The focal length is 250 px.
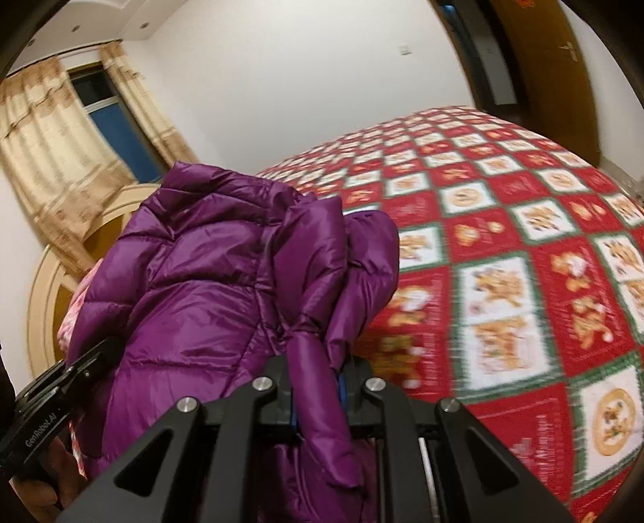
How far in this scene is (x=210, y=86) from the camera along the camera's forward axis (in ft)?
5.409

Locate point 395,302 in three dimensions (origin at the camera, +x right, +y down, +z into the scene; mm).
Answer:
(83, 28, 245)

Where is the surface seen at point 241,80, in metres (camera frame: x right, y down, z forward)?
(-0.644, -1.722, 1.612)

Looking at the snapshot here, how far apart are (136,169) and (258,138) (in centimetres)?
112.1

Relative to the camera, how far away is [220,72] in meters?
1.550

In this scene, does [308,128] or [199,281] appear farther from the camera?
[308,128]

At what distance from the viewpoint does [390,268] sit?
12.0 cm

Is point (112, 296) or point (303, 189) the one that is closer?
point (112, 296)

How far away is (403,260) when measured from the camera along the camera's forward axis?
0.286 meters

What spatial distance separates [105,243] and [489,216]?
1694 mm

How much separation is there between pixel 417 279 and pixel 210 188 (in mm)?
222

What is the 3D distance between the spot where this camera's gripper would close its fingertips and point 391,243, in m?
0.068

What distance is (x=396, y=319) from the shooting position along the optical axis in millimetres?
228

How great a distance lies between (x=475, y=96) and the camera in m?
1.360

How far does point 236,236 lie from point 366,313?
10.0 cm

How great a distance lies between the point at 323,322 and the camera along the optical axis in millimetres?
102

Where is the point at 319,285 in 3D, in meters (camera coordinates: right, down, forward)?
(0.002, 0.005, 0.110)

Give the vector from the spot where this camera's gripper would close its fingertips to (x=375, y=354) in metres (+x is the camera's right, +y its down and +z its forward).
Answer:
(0.054, 0.035, 0.081)

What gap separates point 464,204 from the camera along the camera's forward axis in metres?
0.303

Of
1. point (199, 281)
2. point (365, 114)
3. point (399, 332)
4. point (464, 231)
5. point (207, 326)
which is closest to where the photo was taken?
point (207, 326)

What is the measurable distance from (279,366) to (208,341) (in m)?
0.049

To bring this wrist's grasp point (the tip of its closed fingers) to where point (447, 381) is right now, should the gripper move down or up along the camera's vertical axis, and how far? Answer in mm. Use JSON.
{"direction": "down", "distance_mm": 46}

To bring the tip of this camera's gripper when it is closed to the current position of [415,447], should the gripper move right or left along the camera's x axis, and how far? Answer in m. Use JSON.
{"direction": "right", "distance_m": 0.025}

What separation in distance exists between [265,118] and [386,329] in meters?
2.232

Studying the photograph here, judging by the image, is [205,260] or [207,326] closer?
[207,326]

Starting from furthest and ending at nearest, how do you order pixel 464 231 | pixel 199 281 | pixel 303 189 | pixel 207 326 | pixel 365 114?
pixel 365 114, pixel 303 189, pixel 464 231, pixel 199 281, pixel 207 326

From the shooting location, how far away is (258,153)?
2085 millimetres
